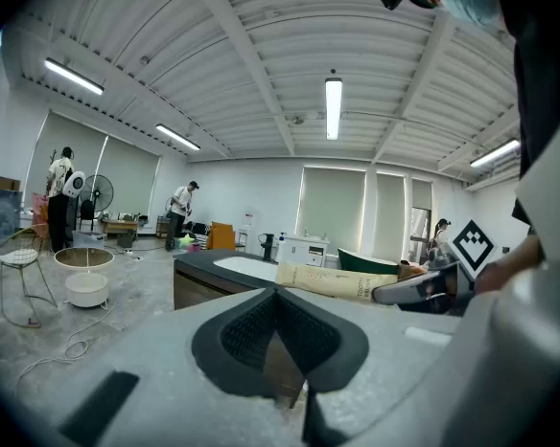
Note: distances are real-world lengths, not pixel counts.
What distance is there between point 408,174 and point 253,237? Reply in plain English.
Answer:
The distance of point 408,174 from point 253,237 is about 4.33 m.
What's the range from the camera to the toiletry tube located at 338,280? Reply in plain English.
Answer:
From the lens, the toiletry tube located at 338,280 is about 0.22 m away.
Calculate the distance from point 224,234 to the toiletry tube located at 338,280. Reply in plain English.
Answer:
The 3D distance between point 224,234 and the toiletry tube located at 338,280 comes to 2.49 m.
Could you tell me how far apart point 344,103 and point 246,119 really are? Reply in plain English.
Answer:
Point 344,103 and point 246,119 are 1.78 m apart.
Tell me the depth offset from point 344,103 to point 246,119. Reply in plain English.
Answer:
Relative to point 344,103, point 246,119 is further back by 0.67 m.
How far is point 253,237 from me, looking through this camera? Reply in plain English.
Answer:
Looking through the camera, point 253,237 is about 3.72 m away.
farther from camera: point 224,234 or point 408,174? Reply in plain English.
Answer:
Between point 224,234 and point 408,174, the greater distance from the camera belongs to point 408,174.
